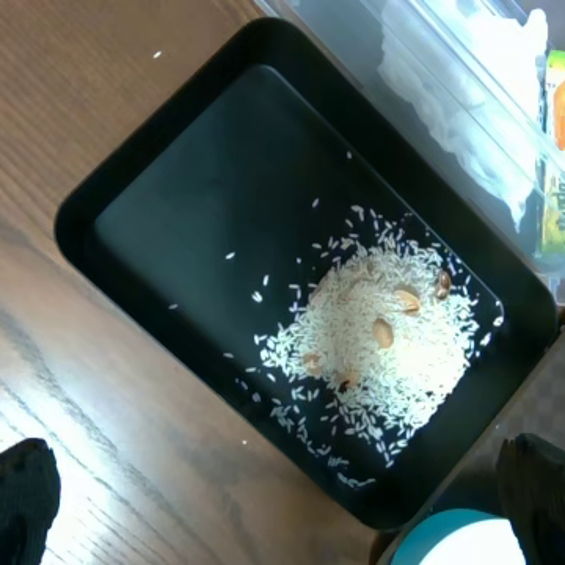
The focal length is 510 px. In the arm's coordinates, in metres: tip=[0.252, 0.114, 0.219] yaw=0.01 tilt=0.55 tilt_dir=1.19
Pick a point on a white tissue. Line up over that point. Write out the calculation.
White tissue: pixel (471, 124)
Spot straight below the gripper: (191, 354)
Gap right in the image ≈ 0.163 m
Gap up in the image ≈ 0.141 m
Image right, in the arm's axes = (cos(yaw), sin(yaw)) = (cos(0.01), sin(0.01)) = (1.000, 0.010)
Image up, in the arm's axes = (-sin(yaw), cos(yaw)) = (-0.010, 1.000)
Move = gap right × image right + gap up × image up = 0.163 × (1.000, 0.010) + 0.141 × (-0.010, 1.000) = (0.162, 0.143) m
New position = tip + move = (0.252, 0.114) + (0.162, 0.143) = (0.414, 0.257) m
Length of the move = √(0.162² + 0.143²) = 0.216 m
Lined up before moving (within 0.02 m)? 0.216 ≥ 0.02, so no
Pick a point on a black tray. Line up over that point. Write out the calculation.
Black tray: pixel (266, 140)
Spot straight below the gripper: (191, 354)
Gap right in the image ≈ 0.046 m
Gap up in the image ≈ 0.138 m
Image right, in the arm's axes = (cos(yaw), sin(yaw)) = (cos(0.01), sin(0.01)) = (1.000, 0.010)
Image up, in the arm's axes = (-sin(yaw), cos(yaw)) = (-0.010, 1.000)
Move = gap right × image right + gap up × image up = 0.046 × (1.000, 0.010) + 0.138 × (-0.010, 1.000) = (0.045, 0.138) m
New position = tip + move = (0.252, 0.114) + (0.045, 0.138) = (0.297, 0.252) m
Length of the move = √(0.045² + 0.138²) = 0.145 m
Lined up before moving (within 0.02 m)? 0.145 ≥ 0.02, so no
